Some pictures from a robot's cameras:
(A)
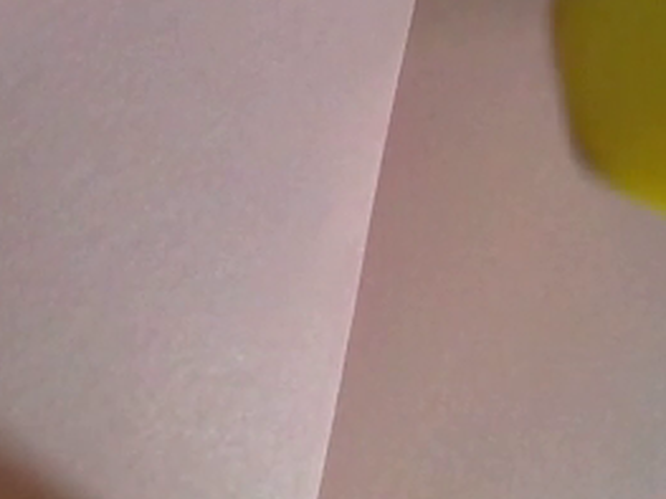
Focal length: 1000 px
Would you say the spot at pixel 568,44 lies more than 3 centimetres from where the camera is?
Yes

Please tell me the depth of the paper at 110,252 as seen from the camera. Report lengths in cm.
Around 7.9 centimetres

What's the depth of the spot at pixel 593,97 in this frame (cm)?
Around 7.1 centimetres

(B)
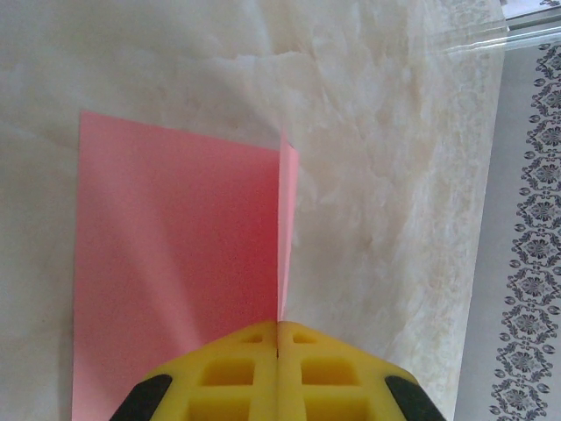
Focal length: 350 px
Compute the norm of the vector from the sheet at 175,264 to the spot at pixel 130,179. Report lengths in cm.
Around 3.4 centimetres

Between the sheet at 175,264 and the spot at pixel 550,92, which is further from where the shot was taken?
The spot at pixel 550,92

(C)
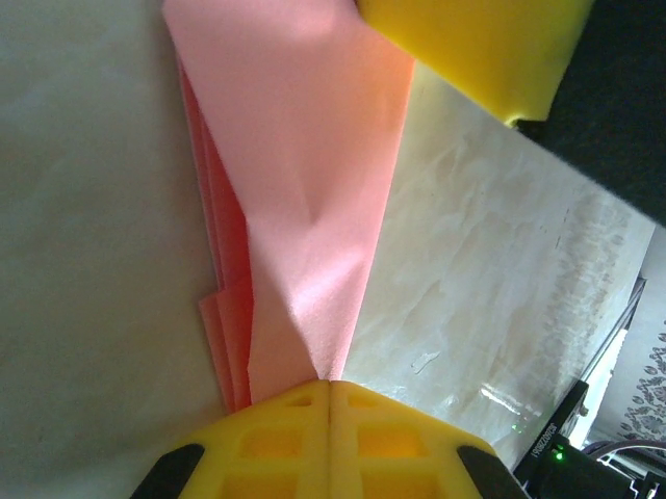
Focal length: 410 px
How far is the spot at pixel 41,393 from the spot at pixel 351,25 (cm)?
Around 7.3 centimetres

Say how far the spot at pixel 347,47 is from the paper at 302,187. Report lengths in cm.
Around 2.4 centimetres

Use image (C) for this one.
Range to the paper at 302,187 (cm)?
Around 6.9 centimetres

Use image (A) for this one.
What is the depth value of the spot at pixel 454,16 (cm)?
Around 9.8 centimetres

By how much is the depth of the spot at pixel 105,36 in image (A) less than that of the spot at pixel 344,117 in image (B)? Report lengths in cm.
12.1 centimetres

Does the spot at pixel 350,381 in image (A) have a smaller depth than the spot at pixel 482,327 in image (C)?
Yes

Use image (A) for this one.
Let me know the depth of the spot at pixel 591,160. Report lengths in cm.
Around 7.3 centimetres

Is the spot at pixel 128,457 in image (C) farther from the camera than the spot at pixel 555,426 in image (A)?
No

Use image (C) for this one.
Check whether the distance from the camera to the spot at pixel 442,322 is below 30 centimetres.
Yes

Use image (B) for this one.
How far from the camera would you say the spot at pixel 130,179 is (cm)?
Around 10.8 centimetres

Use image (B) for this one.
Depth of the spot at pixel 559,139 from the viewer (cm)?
Around 53.4 centimetres

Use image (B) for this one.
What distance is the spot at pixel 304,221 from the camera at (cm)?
Around 18.0 centimetres

